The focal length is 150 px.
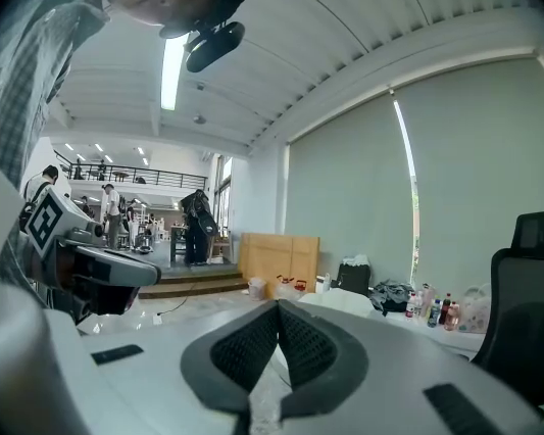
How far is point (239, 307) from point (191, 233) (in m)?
1.77

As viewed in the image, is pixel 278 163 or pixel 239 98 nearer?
pixel 239 98

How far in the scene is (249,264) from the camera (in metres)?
2.71

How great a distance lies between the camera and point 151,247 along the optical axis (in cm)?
371.5

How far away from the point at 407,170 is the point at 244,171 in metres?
3.06

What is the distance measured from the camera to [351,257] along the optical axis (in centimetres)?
142.8

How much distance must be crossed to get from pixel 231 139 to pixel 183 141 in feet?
3.07

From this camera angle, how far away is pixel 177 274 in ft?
7.66

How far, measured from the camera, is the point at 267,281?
218.5cm

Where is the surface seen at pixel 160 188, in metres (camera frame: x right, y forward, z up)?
(-4.520, 5.512, 1.227)

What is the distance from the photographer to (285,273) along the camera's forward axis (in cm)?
192.5

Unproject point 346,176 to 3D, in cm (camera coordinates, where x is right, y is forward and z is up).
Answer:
(83.3, 160.6, 47.3)

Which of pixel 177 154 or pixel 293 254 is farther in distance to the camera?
pixel 177 154

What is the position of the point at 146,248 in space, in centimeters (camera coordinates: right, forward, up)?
(-339.8, 347.3, -79.5)

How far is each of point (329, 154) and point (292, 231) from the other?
1164 mm

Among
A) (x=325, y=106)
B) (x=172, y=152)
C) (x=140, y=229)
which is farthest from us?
(x=172, y=152)

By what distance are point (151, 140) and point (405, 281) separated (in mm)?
4013

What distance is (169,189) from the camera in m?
5.72

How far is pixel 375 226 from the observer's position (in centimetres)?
132.6

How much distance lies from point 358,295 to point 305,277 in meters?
0.66

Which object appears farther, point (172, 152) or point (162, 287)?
point (172, 152)

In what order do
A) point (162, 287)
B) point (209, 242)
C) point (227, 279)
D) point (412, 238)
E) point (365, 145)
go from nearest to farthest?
point (412, 238)
point (365, 145)
point (162, 287)
point (227, 279)
point (209, 242)

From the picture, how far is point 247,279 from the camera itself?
2.69m
